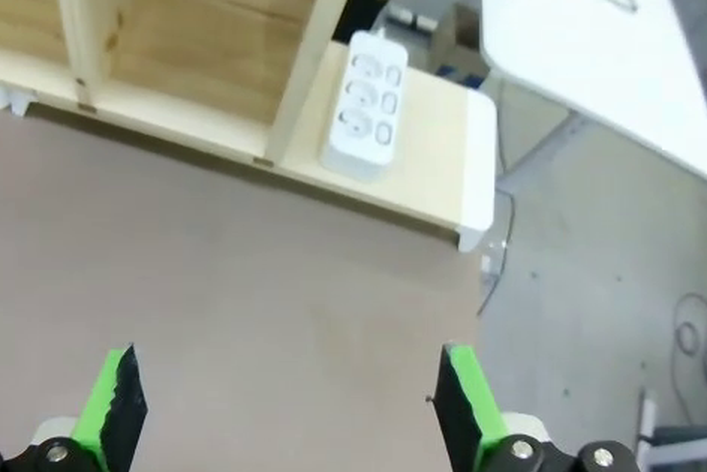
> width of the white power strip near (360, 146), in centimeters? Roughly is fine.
Roughly 7 cm.
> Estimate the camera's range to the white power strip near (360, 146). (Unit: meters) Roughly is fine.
Roughly 0.54 m.
